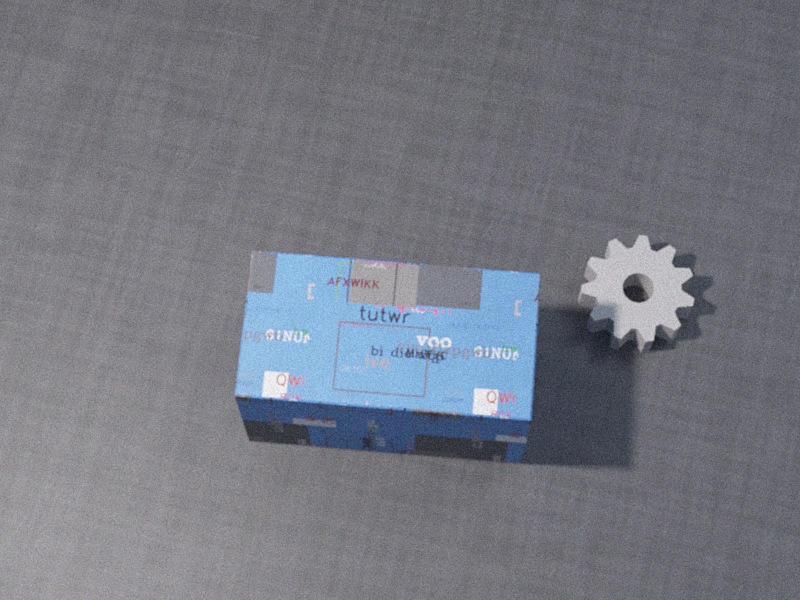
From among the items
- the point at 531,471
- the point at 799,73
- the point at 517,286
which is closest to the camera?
the point at 517,286

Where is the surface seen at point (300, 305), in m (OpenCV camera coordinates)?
(-0.044, 0.002, 0.832)

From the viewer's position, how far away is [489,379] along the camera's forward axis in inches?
32.31

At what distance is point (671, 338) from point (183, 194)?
24.9 centimetres

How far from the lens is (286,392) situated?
81.9 cm

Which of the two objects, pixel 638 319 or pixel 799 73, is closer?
pixel 638 319

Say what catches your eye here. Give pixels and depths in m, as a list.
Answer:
- box (388, 356): 0.824 m

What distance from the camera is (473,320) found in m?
0.83

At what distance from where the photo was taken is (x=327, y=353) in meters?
0.82

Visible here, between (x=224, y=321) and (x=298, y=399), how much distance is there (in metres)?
0.11

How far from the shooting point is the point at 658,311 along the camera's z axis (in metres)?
0.89

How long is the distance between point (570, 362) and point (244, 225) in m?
0.17

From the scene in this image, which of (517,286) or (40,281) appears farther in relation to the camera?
(40,281)

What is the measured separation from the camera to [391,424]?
84.2 centimetres

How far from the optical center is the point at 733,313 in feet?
2.99

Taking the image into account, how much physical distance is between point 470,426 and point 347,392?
0.190ft

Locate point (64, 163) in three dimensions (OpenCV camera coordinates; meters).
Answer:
(-0.167, -0.068, 0.940)

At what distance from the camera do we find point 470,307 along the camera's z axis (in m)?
0.83
